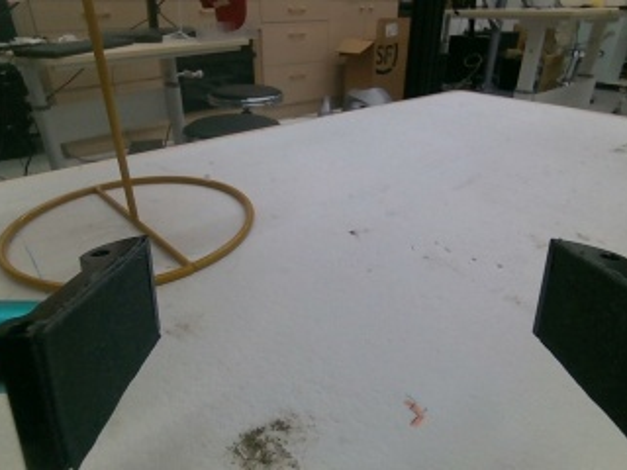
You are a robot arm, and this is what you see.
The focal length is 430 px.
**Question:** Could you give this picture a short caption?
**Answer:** Robot gripper over a stained white table

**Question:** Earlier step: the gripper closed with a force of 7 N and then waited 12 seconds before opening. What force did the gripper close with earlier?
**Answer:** It closed with a force of 7 N.

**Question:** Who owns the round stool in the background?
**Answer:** Can't tell from the photo.

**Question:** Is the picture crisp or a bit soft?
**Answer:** It looks a bit soft and grainy, especially in the background.

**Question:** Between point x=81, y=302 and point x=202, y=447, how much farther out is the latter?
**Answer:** Roughly 7.3 cm.

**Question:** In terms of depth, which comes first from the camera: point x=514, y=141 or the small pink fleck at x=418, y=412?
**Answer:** The small pink fleck at x=418, y=412.

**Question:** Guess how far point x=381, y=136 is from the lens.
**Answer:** Roughly 46.9 cm.

